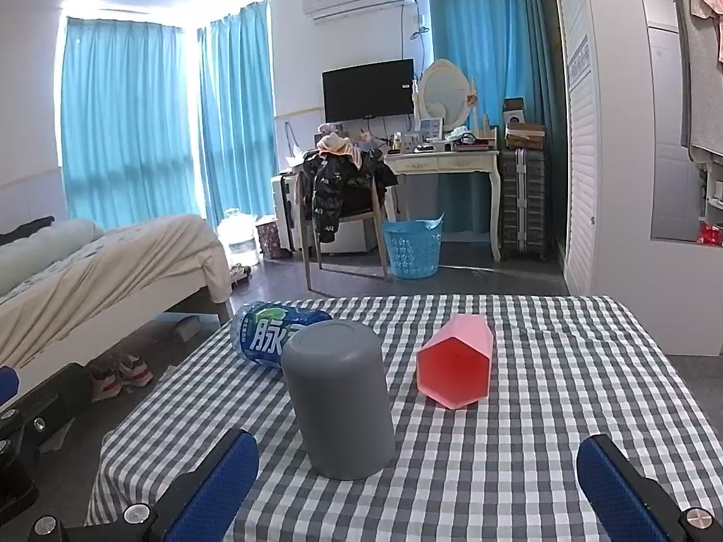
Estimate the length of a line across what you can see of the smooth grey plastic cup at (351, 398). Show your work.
Actual span ≈ 6.5 cm
Edge pixels: (294, 408), (387, 392)
Span in the image = √((387 - 294)² + (408 - 392)²) = 94 px
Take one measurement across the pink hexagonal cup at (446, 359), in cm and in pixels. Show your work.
Actual span ≈ 6.2 cm
Edge pixels: (417, 357), (491, 364)
Span in the image = √((491 - 417)² + (364 - 357)²) = 74 px
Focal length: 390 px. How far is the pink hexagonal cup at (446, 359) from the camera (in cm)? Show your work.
Depth = focal length × actual span / span in the image = 390 × 6.2 / 74 = 32.7 cm
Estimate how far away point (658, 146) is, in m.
0.976
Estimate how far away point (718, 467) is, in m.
0.222
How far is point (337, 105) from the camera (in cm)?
257.7
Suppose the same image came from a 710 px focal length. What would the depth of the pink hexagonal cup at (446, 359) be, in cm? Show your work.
Depth = focal length × actual span / span in the image = 710 × 6.2 / 74 = 59.5 cm
